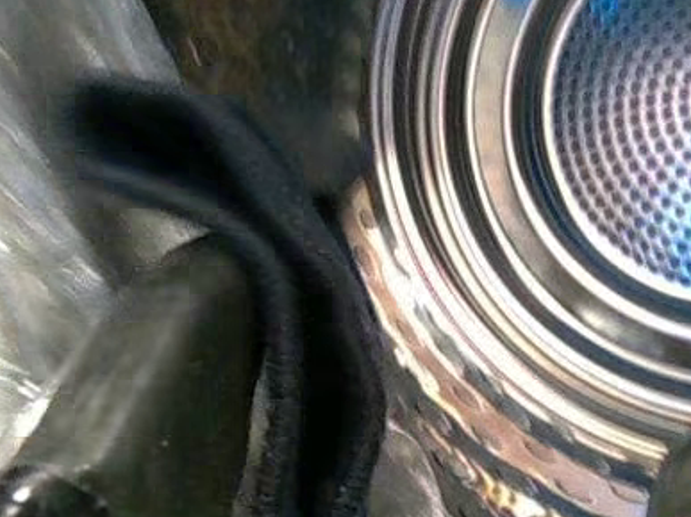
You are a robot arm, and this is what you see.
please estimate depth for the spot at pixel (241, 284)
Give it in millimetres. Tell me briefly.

82 mm or so.

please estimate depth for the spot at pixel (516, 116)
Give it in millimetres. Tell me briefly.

555 mm or so.

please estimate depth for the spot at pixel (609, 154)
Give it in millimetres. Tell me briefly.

541 mm or so.

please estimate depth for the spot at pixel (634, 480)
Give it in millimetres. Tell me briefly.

534 mm or so.

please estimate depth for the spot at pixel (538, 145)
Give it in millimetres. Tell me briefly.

554 mm or so.

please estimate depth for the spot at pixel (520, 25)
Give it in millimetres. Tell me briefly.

540 mm or so.

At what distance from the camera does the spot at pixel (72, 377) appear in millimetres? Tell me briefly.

Close to 63 mm.

